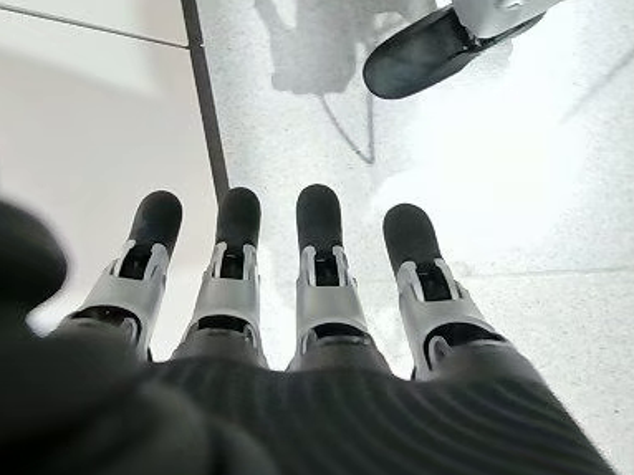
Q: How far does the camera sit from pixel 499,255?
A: about 544 mm
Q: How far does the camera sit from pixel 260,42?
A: about 516 mm
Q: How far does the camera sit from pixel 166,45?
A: about 425 mm
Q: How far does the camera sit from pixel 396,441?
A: about 62 mm
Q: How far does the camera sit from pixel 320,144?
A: about 535 mm
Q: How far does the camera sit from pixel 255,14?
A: about 510 mm
